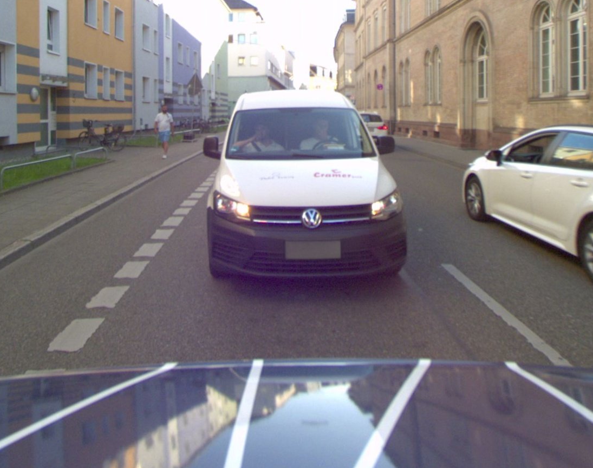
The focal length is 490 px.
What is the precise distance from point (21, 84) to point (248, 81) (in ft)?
174

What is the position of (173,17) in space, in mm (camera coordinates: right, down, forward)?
(-7786, -13316, 28133)

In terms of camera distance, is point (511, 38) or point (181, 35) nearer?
point (511, 38)

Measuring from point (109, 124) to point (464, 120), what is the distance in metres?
14.4

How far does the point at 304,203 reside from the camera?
411cm

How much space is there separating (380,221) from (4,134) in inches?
460

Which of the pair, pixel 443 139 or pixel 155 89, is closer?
pixel 443 139

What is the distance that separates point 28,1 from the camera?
489 inches

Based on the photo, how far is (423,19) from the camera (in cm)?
2357

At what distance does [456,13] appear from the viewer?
19235mm

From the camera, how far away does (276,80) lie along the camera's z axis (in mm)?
73910

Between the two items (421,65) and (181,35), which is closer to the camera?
(421,65)

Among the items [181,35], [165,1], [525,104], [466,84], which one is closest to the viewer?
[525,104]

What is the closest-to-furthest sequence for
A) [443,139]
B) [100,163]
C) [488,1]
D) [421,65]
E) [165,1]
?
[100,163]
[488,1]
[443,139]
[421,65]
[165,1]

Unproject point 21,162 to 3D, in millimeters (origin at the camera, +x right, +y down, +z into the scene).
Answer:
(-7754, -1953, 13219)

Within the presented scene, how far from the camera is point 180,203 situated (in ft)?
29.3

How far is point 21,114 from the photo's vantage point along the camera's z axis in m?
12.8

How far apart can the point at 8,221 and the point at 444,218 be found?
652 cm

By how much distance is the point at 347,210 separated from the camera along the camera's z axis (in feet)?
13.4

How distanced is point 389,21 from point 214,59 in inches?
709

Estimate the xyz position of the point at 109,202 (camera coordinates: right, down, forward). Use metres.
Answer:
(-3.39, -0.56, 8.75)

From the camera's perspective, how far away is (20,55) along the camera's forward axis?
1234 cm

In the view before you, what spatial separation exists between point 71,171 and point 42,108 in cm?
534
